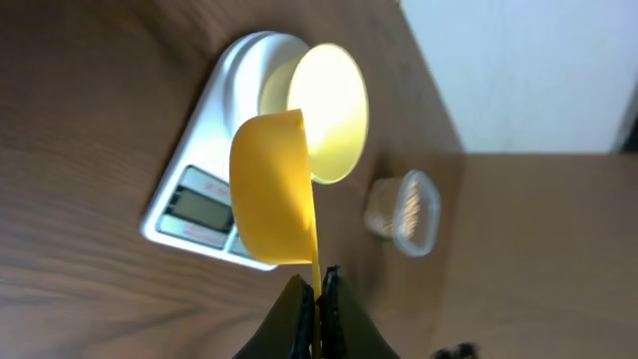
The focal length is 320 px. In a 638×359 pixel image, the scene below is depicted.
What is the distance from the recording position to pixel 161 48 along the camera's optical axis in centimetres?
24.1

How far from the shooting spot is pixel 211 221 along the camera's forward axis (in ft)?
0.883

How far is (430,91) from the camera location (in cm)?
72.9

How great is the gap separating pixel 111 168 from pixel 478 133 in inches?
36.43

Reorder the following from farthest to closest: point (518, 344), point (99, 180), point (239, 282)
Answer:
point (518, 344), point (239, 282), point (99, 180)

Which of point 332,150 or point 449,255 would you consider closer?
point 332,150

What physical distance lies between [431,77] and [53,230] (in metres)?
0.721

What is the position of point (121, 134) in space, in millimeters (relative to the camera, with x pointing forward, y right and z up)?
(224, -140, 32)

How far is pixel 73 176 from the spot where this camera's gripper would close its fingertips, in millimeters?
194

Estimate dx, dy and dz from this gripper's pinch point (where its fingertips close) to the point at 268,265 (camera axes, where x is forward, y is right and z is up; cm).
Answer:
(24.4, -5.4, -5.6)

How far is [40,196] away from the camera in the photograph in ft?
0.627

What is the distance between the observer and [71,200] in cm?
20.4

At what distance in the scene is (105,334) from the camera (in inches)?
8.92

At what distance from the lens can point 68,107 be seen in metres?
0.198

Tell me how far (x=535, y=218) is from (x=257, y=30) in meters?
0.865

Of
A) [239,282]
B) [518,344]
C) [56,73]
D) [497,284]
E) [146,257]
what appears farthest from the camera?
[497,284]

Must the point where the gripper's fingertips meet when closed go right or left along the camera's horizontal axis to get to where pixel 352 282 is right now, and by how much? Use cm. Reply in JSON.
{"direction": "right", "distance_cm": 4.9}

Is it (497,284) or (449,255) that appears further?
(449,255)

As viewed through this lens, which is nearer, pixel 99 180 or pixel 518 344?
pixel 99 180

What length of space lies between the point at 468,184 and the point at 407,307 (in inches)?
18.09

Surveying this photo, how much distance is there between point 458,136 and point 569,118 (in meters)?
0.271

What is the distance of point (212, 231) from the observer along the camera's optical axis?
0.272 metres

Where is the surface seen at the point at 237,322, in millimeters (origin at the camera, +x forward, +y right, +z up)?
(325, -85, -144)

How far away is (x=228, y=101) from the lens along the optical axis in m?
0.257

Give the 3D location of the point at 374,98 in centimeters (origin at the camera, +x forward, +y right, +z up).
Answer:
(51.6, 8.4, 13.0)

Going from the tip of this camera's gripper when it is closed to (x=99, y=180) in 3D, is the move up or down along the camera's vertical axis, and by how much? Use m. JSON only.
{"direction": "up", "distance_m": 0.033}

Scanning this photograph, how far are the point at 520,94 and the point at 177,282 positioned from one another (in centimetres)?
76.9
